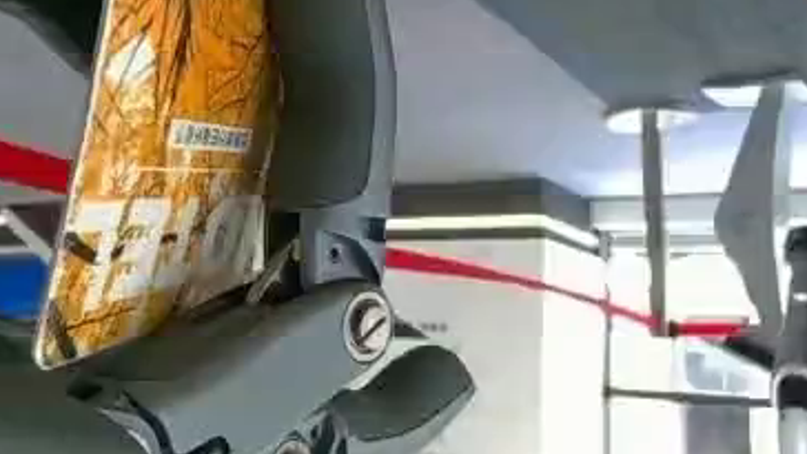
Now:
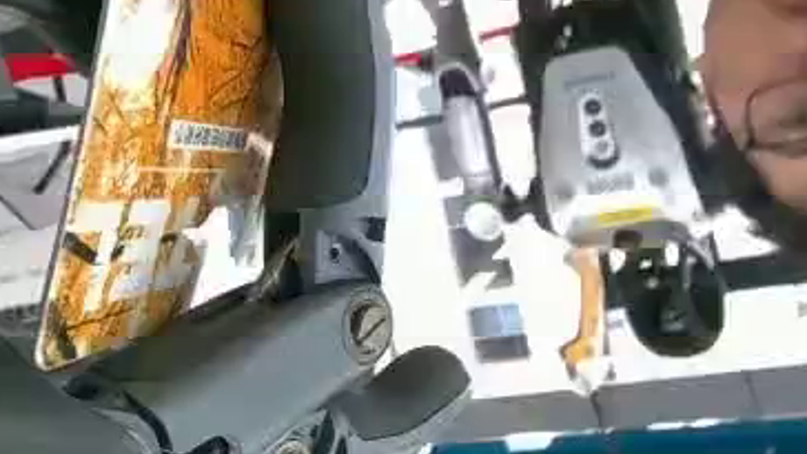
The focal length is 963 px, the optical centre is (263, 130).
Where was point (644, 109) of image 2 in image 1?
out of view
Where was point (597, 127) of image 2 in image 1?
out of view
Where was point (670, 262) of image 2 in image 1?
out of view
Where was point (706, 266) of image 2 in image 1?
out of view
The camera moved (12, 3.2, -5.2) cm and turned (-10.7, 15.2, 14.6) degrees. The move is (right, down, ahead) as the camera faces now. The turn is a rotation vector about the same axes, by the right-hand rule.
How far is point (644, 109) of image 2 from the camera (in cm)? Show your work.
In image 1: out of view, so can't triangulate
Depth ~ 171.8 cm
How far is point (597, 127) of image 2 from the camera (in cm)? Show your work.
In image 1: out of view, so can't triangulate
Depth ~ 175.8 cm
